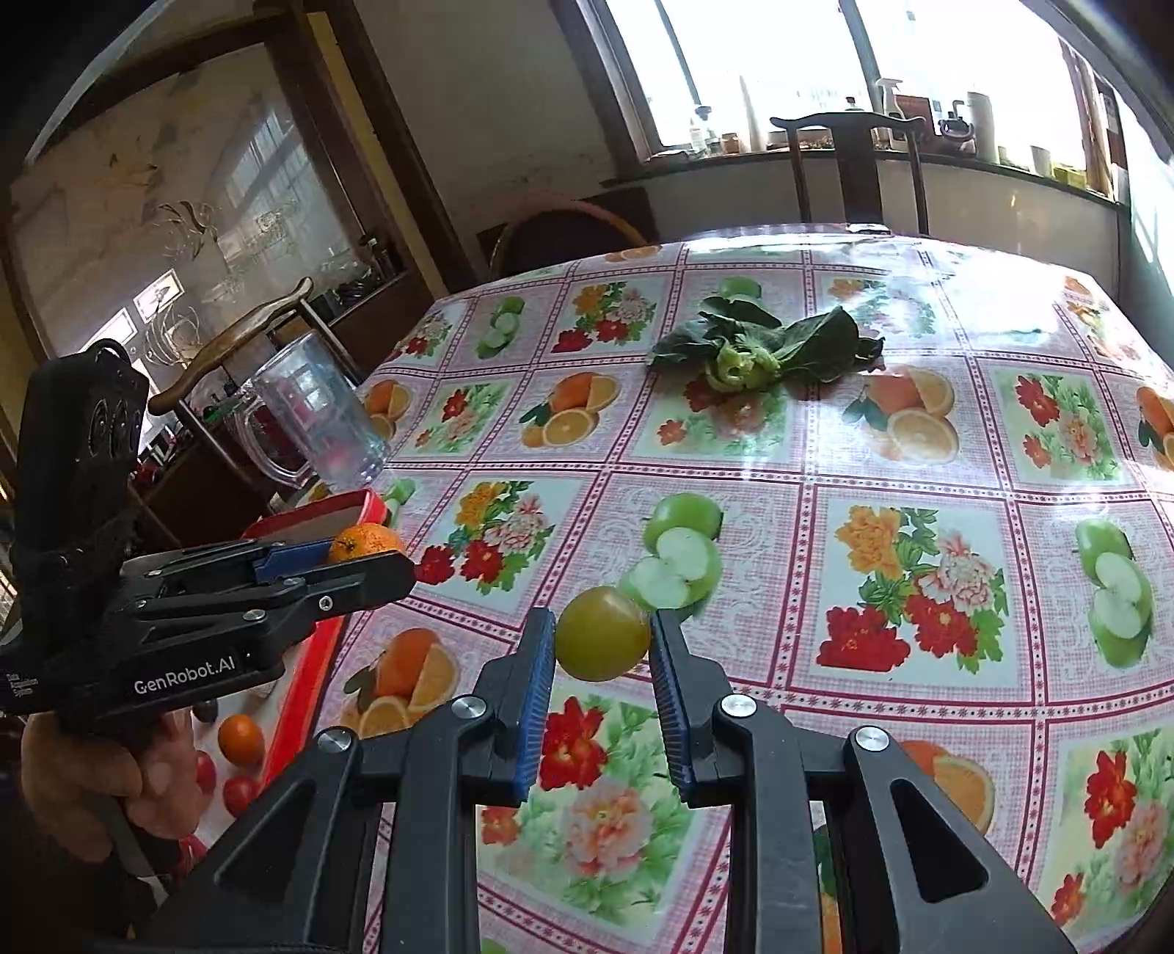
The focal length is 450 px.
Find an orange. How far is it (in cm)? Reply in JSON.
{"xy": [365, 541], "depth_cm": 15.9}
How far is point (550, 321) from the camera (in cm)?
42.8
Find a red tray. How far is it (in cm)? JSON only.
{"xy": [309, 676], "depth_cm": 21.5}
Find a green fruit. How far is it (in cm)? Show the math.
Position in the image: (602, 633)
Opposite edges: (568, 604), (632, 668)
Apparent size = √((632 − 568)² + (668 − 604)²) = 91 px
Actual size ≈ 2.5 cm
Distance = focal length × actual size / apparent size = 450 × 2.5 / 91 = 12.4 cm
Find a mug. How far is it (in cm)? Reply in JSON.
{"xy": [323, 419], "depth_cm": 35.0}
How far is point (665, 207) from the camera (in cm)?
131.4
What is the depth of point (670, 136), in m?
1.208
